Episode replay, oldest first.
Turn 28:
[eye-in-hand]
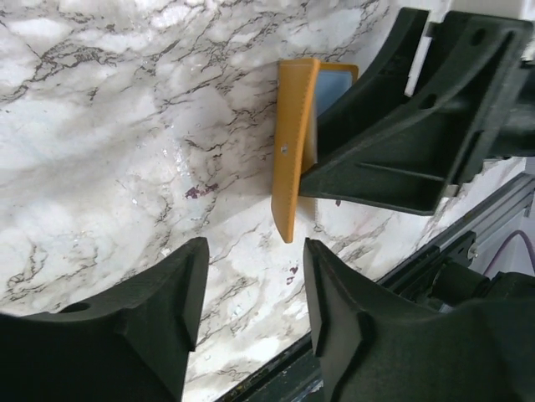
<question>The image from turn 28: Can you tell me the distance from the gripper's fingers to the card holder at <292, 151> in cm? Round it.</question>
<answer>6 cm</answer>
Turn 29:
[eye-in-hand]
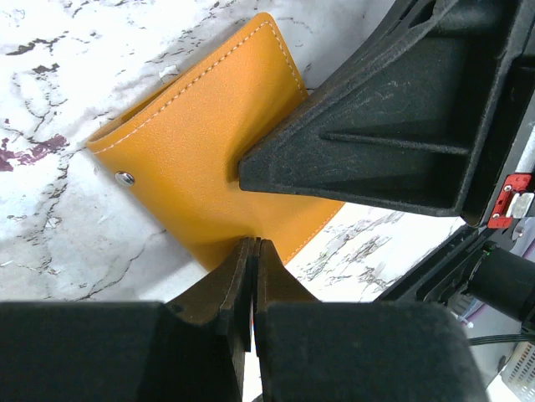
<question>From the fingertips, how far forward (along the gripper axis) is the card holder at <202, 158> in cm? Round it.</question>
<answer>1 cm</answer>
